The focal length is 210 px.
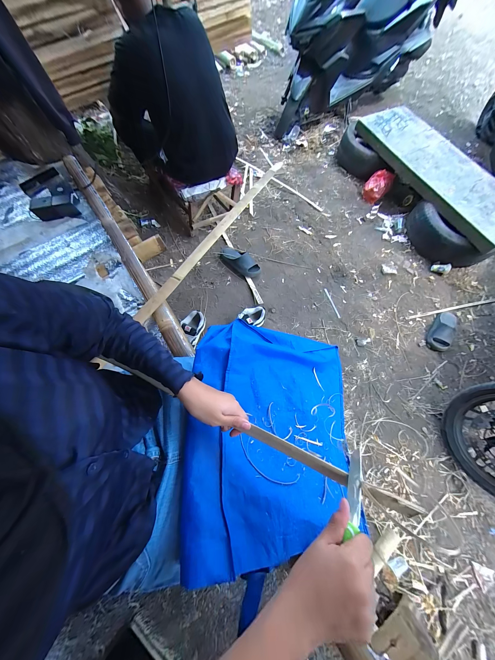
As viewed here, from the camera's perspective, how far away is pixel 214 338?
0.471m

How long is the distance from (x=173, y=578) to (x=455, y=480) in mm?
1338

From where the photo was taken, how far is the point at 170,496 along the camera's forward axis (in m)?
0.358

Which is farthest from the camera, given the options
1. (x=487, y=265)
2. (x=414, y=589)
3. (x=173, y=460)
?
(x=487, y=265)

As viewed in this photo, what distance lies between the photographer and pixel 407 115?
5.598ft

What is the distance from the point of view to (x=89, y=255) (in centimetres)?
74.1

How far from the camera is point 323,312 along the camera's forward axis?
4.338 ft

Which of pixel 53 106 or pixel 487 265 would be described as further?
pixel 487 265

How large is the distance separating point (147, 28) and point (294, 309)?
119.8 cm

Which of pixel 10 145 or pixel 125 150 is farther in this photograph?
pixel 125 150

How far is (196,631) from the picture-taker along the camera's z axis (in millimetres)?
397

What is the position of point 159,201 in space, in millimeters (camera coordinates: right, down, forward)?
(-596, -871, 1435)

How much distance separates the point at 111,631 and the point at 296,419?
1.760 ft

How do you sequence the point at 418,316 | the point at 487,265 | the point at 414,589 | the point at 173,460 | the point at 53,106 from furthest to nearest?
1. the point at 487,265
2. the point at 418,316
3. the point at 414,589
4. the point at 53,106
5. the point at 173,460

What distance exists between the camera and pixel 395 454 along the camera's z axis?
105.4cm

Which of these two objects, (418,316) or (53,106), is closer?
(53,106)

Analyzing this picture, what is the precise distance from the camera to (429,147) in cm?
153.6

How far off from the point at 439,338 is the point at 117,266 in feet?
5.529

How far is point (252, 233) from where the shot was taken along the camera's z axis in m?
1.501

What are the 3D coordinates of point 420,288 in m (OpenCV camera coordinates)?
(1.167, -0.277, 1.420)

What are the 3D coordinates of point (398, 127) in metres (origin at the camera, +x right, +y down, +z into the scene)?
(1.184, -1.585, 1.654)

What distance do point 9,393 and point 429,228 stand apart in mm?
2019

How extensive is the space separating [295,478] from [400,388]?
1.083 meters
